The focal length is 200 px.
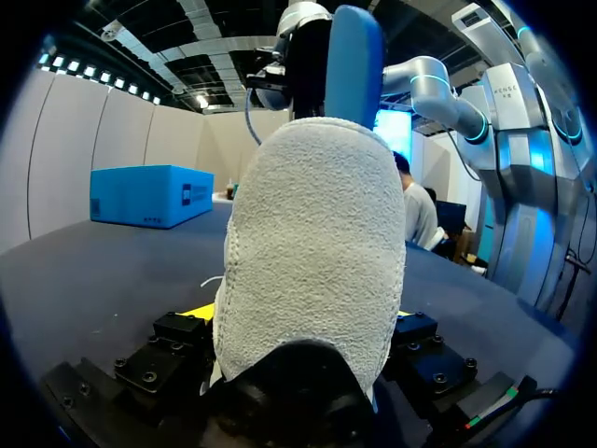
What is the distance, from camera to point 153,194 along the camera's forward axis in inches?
13.57

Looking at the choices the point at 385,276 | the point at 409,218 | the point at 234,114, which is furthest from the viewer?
the point at 234,114

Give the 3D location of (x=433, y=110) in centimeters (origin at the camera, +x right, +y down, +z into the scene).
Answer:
(35.8, -31.0, 35.5)

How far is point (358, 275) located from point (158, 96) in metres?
6.80

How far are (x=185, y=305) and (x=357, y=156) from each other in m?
0.17

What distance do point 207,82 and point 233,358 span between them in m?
6.30

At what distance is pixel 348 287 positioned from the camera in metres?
0.06

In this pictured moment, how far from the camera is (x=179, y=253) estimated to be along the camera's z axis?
257mm

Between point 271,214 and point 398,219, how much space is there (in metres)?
0.04

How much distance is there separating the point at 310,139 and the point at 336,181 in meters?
0.02

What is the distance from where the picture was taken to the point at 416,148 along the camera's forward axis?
2081mm

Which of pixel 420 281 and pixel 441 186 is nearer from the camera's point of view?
pixel 420 281

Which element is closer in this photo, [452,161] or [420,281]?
[420,281]

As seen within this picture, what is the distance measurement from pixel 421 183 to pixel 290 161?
276.5 centimetres

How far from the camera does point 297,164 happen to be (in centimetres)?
6.3

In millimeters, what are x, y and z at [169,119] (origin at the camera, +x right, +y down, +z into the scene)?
(-1654, -1411, 1877)

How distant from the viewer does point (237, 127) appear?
2289mm

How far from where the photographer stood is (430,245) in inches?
34.74

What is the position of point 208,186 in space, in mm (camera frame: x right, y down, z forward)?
(-313, -151, 640)

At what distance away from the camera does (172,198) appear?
0.37m

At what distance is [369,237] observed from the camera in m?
0.06

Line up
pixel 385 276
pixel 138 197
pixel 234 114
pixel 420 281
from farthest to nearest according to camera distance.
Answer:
pixel 234 114 → pixel 138 197 → pixel 420 281 → pixel 385 276

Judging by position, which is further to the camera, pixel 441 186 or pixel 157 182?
pixel 441 186
